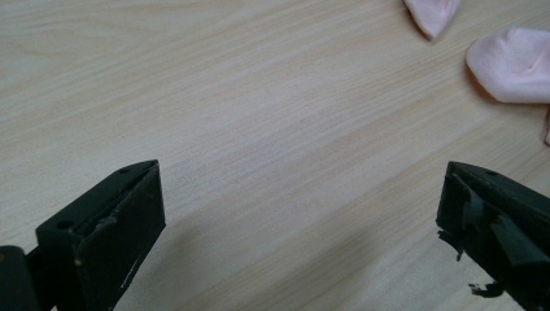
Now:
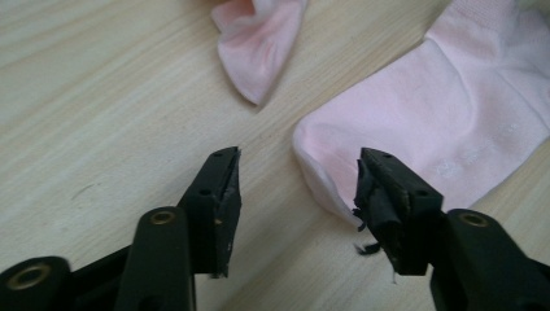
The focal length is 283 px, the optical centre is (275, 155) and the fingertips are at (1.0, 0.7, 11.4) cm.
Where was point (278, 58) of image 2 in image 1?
[454, 7]
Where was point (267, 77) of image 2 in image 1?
[446, 18]
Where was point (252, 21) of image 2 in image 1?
out of view
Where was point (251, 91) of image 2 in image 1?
[431, 26]
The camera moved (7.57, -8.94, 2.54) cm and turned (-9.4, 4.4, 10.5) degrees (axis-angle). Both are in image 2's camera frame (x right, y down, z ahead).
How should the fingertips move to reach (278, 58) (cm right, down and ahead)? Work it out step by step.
Same point in image 1: (454, 7)
Lens distortion: small
Corrected for the turn = (454, 7) rotated by (9.4, -4.4, -10.5) degrees = (408, -82)
Shift in y = -82 - 58 = -140 px
Pixels from centre = -82 - 155 = -237 px
Depth = (focal length * move down - pixels from centre * move ahead) / shift = (283 * (-8.94) - (-237) * 2.54) / (-140) = (-2530.02 - (-601.98)) / (-140) = -1928.04 / (-140) = 13.8 cm
Right of the camera = (x - centre x) * depth / focal length = (278 - 275) * 13.8 / 283 = 0.1 cm
Down from the camera = (y - centre y) * depth / focal length = (58 - 155) * 13.8 / 283 = -4.7 cm
Offset = (right, down, depth) - fingertips = (0.1, -4.7, 13.8) - (1.0, 0.7, 11.4) = (-0.9, -5.4, 2.4) cm
Is that point where the fingertips would close? no
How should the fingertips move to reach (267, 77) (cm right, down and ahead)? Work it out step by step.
Same point in image 1: (446, 18)
Lens distortion: small
Corrected for the turn = (446, 18) rotated by (9.4, -4.4, -10.5) degrees = (401, -68)
Shift in y = -68 - 77 = -145 px
Pixels from centre = -68 - 155 = -223 px
Depth = (focal length * move down - pixels from centre * move ahead) / shift = (283 * (-8.94) - (-223) * 2.54) / (-145) = (-2530.02 - (-566.42)) / (-145) = -1963.6 / (-145) = 13.5 cm
Right of the camera = (x - centre x) * depth / focal length = (267 - 275) * 13.5 / 283 = -0.4 cm
Down from the camera = (y - centre y) * depth / focal length = (77 - 155) * 13.5 / 283 = -3.7 cm
Offset = (right, down, depth) - fingertips = (-0.4, -3.7, 13.5) - (1.0, 0.7, 11.4) = (-1.4, -4.4, 2.1) cm
Is that point where the fingertips would close? no
